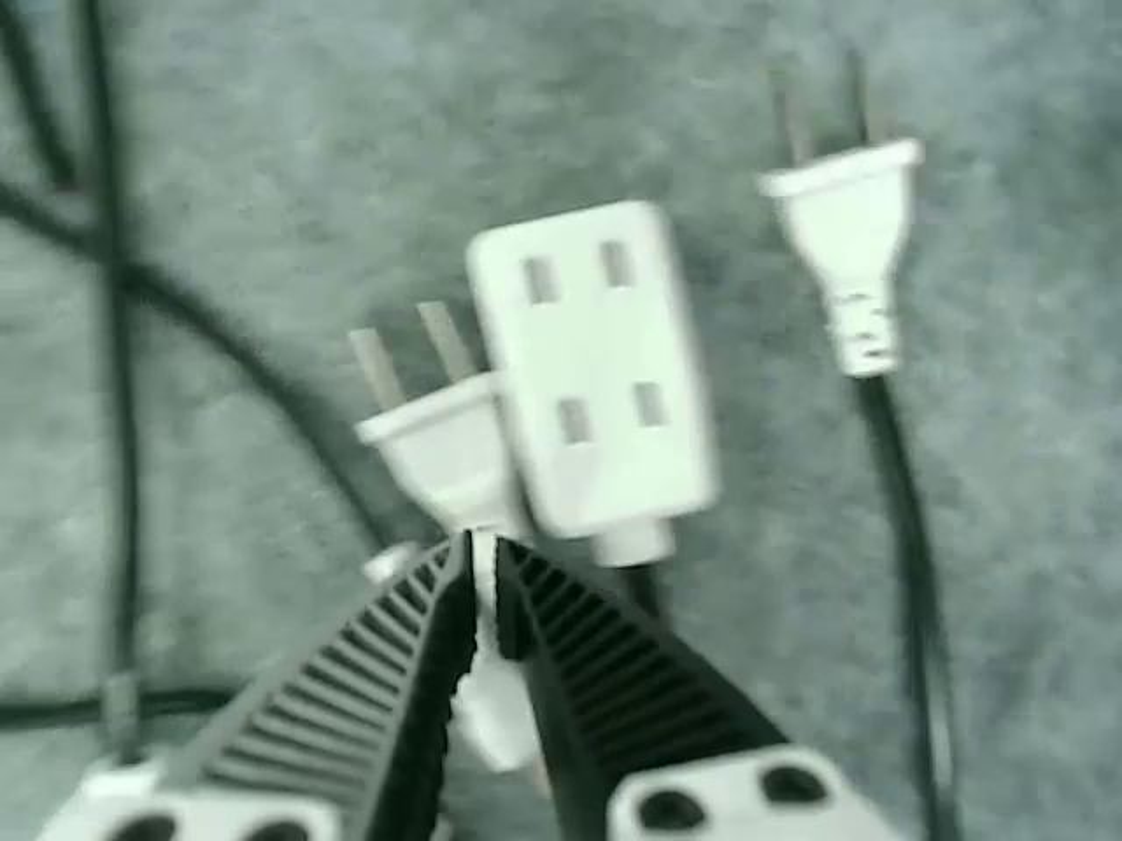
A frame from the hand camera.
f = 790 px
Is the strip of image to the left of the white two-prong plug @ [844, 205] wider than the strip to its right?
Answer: Yes
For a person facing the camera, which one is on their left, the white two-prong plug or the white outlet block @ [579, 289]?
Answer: The white two-prong plug
